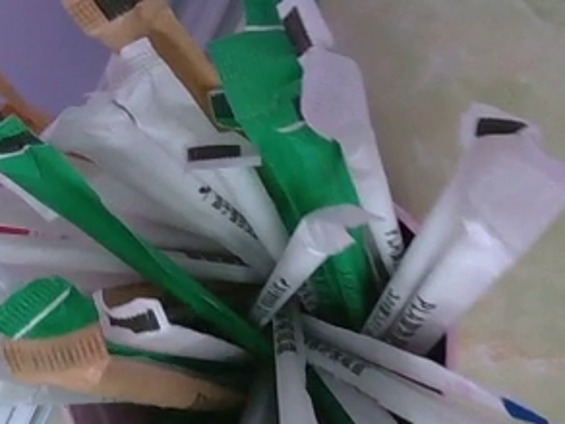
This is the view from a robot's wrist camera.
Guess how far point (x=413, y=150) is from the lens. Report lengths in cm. The camera is 34.8 cm from point (x=413, y=150).
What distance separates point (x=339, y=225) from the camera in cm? 14.1 cm, roughly.
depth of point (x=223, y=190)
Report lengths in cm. 16.8 cm or so.
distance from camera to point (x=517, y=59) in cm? Looks like 34.3 cm.
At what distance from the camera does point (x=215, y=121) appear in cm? Estimated at 14.5 cm.
